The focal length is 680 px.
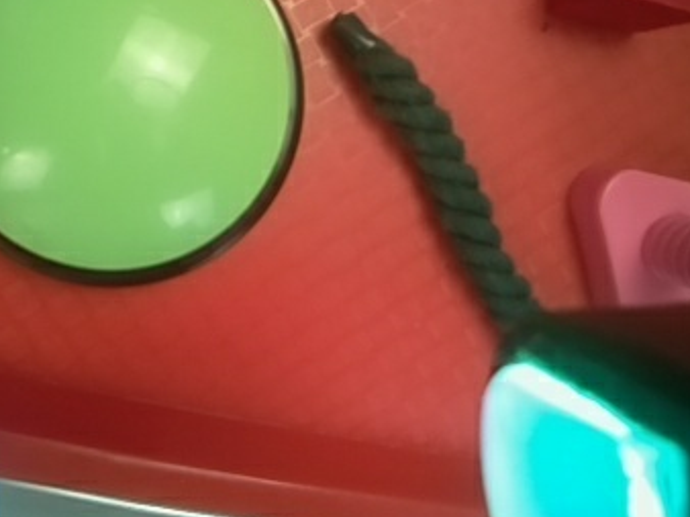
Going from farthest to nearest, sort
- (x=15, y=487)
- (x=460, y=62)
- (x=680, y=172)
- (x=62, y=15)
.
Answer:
(x=680, y=172), (x=460, y=62), (x=15, y=487), (x=62, y=15)

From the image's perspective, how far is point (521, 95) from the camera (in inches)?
7.31

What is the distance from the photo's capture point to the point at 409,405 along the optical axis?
19.1 centimetres

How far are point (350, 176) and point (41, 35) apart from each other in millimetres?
85

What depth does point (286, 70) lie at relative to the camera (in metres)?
0.133

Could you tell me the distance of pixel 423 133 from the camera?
16.8 cm

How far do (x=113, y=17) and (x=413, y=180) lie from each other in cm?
9.0

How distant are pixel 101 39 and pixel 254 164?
0.126 ft

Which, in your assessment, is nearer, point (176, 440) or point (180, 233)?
point (180, 233)

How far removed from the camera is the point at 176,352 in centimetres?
16.9

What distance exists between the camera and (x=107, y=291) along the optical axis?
16.1 cm

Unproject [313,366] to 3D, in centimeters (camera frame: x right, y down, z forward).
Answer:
(-0.8, 2.8, 18.1)

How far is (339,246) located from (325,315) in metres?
0.018

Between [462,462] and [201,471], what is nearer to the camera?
[201,471]

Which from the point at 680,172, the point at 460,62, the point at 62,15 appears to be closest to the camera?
the point at 62,15

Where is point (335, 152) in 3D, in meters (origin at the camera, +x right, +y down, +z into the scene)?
(-0.002, -0.027, 0.172)

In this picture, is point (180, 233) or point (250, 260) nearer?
point (180, 233)

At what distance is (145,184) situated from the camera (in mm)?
127

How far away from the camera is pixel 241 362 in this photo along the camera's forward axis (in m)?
0.175

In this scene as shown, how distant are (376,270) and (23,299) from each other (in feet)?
0.294

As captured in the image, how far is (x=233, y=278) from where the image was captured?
0.170m

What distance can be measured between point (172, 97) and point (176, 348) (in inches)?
2.75

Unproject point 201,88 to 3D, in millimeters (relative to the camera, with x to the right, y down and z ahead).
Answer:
(-28, -33, 127)
